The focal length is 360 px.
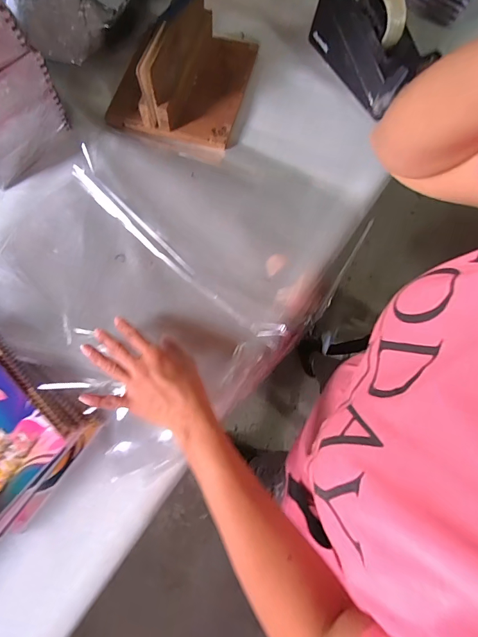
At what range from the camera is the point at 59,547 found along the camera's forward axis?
42.5cm

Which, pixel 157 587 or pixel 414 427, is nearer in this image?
pixel 414 427

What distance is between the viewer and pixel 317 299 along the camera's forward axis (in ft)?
1.66

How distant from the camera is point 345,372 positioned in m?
0.47

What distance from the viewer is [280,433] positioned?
127.3 centimetres

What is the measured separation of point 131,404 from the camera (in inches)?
15.56

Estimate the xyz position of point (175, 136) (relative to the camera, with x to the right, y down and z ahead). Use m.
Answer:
(-0.099, -0.283, 0.514)

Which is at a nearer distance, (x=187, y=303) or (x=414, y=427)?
(x=414, y=427)

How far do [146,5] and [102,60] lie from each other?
12.3cm

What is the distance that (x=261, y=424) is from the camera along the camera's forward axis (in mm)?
1263

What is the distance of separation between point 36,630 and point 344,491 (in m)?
0.39

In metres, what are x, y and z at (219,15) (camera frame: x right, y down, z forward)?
(-0.033, -0.530, 0.560)

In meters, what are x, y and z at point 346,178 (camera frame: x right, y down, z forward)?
(0.150, -0.210, 0.534)

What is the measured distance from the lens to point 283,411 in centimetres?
126.6

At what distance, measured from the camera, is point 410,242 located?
1185 millimetres

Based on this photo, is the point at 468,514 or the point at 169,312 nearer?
the point at 468,514

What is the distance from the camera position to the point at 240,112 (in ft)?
1.76

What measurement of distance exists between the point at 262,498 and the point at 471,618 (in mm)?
189

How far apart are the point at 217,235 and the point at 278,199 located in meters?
0.11

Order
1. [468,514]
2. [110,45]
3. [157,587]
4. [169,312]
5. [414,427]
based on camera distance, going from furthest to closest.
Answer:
[157,587] > [110,45] > [169,312] > [414,427] > [468,514]

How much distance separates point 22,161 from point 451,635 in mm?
622

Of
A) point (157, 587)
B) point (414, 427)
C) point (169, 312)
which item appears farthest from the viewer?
point (157, 587)

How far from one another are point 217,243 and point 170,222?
0.07 meters
